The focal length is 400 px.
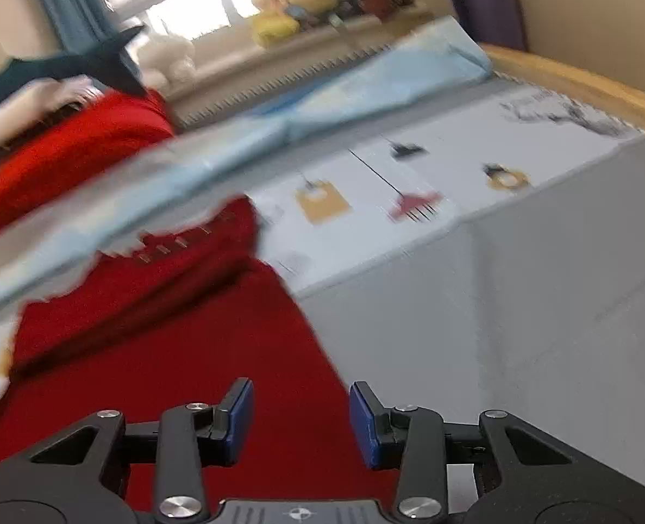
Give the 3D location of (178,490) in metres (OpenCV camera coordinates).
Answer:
(-0.024, 0.038, 0.058)

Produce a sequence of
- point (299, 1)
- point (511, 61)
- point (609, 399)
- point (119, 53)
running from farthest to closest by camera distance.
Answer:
point (299, 1) > point (119, 53) > point (511, 61) > point (609, 399)

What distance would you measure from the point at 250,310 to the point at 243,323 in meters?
0.02

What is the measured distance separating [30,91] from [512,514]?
3.948 feet

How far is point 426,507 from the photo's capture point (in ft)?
0.18

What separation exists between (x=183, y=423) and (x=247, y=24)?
2.18 meters

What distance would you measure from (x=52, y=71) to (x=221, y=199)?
2.407 ft

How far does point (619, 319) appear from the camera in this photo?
284 millimetres

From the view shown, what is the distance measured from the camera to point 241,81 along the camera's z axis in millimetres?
1317

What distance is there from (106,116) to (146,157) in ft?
0.56

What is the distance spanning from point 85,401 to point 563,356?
49.5cm

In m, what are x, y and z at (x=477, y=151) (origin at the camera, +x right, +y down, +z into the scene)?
(0.237, -0.170, 0.576)

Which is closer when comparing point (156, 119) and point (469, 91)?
point (469, 91)

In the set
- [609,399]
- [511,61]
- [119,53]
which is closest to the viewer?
[609,399]

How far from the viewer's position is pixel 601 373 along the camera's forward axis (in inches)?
10.01

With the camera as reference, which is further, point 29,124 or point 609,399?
point 29,124

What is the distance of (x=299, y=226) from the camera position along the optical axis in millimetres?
561

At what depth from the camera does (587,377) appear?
0.26m

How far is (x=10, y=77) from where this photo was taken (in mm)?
846

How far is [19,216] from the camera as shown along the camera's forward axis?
2.733ft

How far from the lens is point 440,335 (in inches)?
13.46

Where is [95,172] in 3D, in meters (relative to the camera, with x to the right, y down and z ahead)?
(-0.542, -0.227, 0.861)
